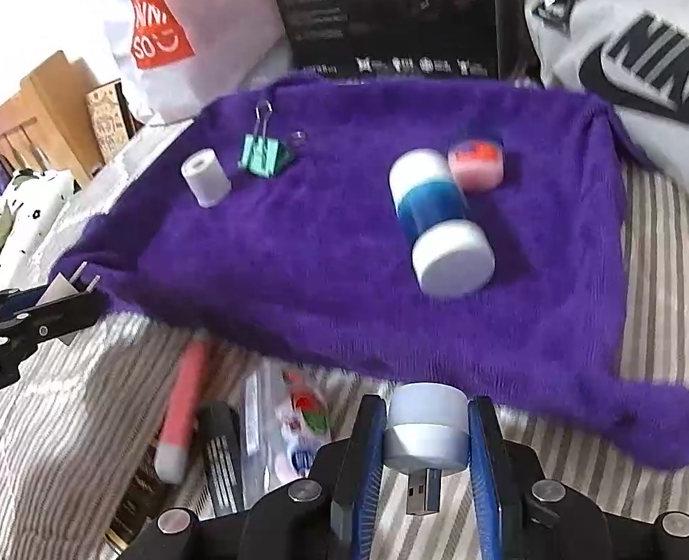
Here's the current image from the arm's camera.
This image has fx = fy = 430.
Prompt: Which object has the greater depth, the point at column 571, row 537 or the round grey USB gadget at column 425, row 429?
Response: round grey USB gadget at column 425, row 429

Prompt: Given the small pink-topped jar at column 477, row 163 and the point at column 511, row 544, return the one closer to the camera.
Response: point at column 511, row 544

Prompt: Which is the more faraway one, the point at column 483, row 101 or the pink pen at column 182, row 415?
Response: point at column 483, row 101

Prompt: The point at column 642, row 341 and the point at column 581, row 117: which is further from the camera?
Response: point at column 581, row 117

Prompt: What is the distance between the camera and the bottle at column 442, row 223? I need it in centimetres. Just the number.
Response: 18.6

